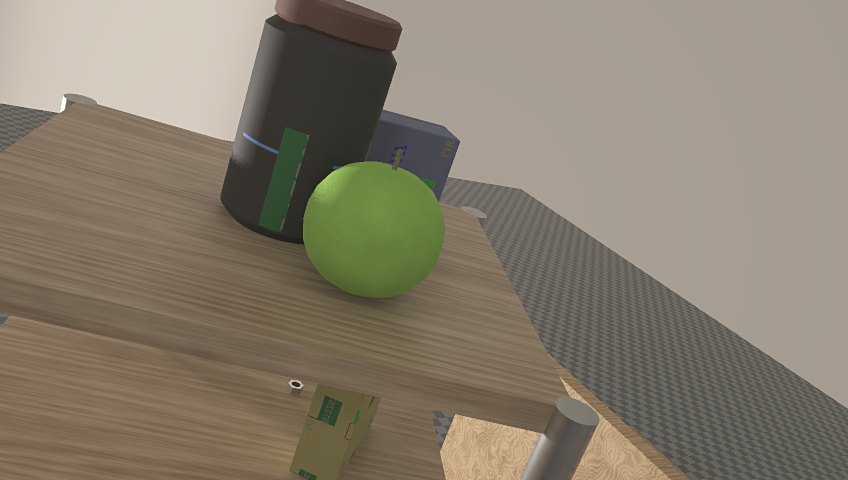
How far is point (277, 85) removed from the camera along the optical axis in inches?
15.02

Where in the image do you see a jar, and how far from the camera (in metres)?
(307,109), 0.381 metres

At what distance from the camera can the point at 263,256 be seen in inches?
15.18

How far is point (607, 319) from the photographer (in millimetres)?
4395

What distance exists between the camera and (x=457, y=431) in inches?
36.31

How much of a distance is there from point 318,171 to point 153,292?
11.3 centimetres

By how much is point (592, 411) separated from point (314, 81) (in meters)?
0.206

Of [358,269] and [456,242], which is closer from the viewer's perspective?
[358,269]

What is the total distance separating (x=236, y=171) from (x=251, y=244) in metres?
0.041

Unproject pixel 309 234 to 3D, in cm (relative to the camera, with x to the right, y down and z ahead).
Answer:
(-5.4, -0.3, 36.0)

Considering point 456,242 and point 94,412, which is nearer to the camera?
point 94,412

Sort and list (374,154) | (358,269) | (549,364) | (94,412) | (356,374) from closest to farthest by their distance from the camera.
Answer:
1. (356,374)
2. (358,269)
3. (549,364)
4. (94,412)
5. (374,154)

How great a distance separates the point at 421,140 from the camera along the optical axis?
0.492 m

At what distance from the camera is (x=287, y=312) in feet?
1.113

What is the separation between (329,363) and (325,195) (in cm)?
8.1

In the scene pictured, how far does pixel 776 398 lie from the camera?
412.9 cm

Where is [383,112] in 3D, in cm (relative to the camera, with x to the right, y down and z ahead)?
(-2.7, -8.4, 50.1)

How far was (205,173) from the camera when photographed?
0.470 metres
